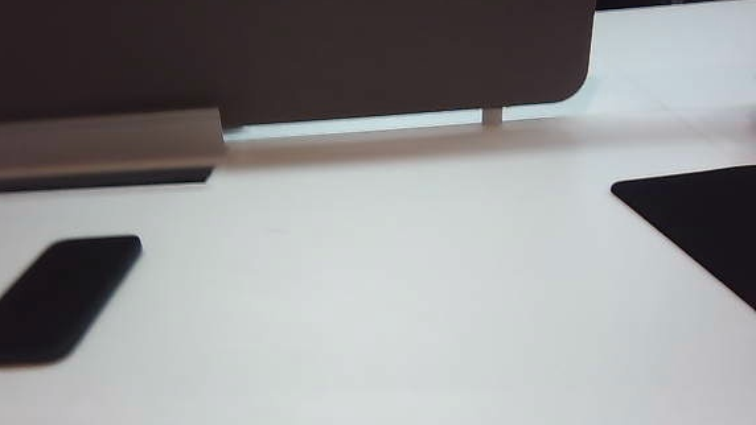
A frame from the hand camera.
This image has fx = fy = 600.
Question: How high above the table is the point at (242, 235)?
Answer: 0.0 inches

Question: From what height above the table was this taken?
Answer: 8.9 inches

